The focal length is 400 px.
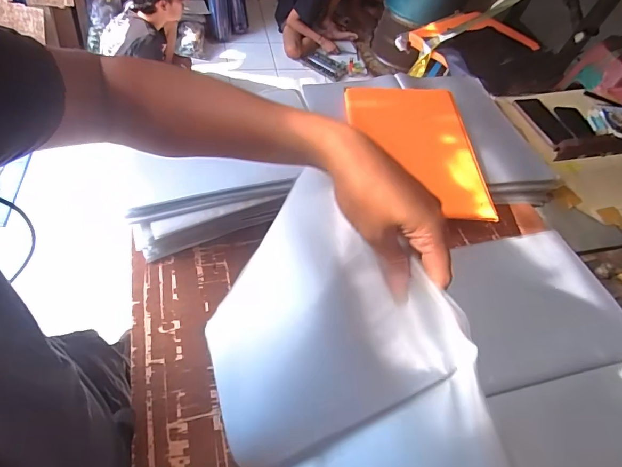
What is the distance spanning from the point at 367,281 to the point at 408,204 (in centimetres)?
9.2

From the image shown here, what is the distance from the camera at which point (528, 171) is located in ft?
2.901

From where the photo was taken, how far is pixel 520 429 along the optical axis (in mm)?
627

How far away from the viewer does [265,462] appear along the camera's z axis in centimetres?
49.8

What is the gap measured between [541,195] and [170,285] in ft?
2.557

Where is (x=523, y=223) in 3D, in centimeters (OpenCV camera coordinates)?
(40.7, -2.6, 84.2)

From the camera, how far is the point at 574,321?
0.739m

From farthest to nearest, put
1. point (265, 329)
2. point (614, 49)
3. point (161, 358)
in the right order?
point (614, 49) → point (161, 358) → point (265, 329)

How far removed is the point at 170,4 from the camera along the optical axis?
1576 millimetres

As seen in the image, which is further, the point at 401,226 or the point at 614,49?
the point at 614,49

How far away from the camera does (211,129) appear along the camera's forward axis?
34.6 centimetres

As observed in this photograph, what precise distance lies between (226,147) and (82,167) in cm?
40.0

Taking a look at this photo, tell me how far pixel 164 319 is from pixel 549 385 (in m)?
0.584

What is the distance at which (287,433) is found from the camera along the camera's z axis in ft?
1.571

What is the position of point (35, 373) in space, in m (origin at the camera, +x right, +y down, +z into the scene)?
(-0.204, 0.103, 0.288)

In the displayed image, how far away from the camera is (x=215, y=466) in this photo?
54.1 centimetres

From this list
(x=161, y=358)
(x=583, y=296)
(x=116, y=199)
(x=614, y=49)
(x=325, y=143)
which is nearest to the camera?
(x=325, y=143)

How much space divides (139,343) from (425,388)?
427 millimetres

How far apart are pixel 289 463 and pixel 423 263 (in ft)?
0.934

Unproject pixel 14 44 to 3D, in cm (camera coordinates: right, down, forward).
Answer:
(-22.2, -14.1, 26.3)

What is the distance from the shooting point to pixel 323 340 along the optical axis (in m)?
0.427

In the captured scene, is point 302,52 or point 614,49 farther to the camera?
point 302,52

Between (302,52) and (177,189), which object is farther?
(302,52)
